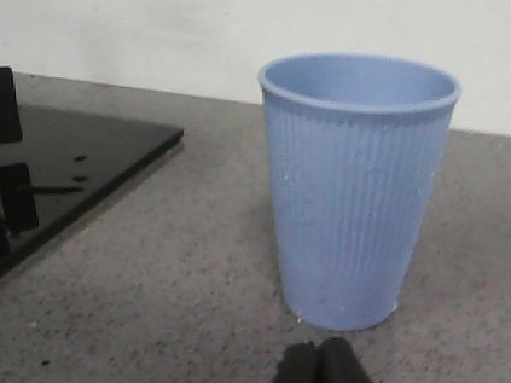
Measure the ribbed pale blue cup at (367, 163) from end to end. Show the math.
Actual size ≈ 12.1 cm
Endpoints: (356, 54), (385, 319)
Size in the image = sqrt((385 - 356)^2 + (319 - 54)^2) = 267 px
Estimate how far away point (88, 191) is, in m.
0.36
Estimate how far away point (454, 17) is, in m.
0.49
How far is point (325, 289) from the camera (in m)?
0.25
